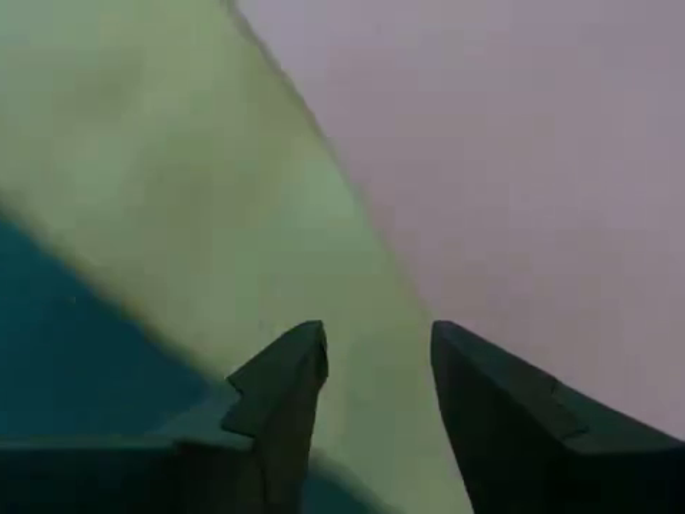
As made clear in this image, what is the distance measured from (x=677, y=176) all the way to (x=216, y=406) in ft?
0.48

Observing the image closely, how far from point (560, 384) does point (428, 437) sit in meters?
0.07

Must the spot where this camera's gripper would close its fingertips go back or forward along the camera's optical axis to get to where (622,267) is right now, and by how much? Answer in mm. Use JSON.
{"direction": "forward", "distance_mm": 27}

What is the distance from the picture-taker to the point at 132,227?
0.374 ft

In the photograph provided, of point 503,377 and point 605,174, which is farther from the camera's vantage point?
point 605,174

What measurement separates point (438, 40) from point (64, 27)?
0.305 feet

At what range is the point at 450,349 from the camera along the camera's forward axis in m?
0.09

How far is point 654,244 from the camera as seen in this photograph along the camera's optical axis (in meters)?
0.14

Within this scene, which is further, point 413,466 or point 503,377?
point 413,466

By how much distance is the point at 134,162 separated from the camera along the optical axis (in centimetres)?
11.3

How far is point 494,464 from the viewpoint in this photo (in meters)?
0.07

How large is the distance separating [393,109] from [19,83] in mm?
91

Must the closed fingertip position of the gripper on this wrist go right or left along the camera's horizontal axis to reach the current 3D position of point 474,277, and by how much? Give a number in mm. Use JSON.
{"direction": "right", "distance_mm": 29}

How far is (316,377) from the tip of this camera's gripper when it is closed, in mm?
18

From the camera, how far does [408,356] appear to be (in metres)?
0.13

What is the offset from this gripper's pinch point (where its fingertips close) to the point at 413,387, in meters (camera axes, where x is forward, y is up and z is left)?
(0.021, -0.017, -0.013)

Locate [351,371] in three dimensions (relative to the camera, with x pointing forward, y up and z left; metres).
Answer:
(0.127, -0.032, -0.002)

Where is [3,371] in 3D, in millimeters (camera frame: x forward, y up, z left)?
(111, -28, 84)

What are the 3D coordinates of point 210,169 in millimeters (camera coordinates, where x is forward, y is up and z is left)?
(116, 22, 34)

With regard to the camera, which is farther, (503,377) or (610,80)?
(610,80)

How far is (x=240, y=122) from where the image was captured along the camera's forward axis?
0.12 metres

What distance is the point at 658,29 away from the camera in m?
0.13

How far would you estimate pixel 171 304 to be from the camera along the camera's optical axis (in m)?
0.12

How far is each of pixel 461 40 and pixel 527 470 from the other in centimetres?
10.6

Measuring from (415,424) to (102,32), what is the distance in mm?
131
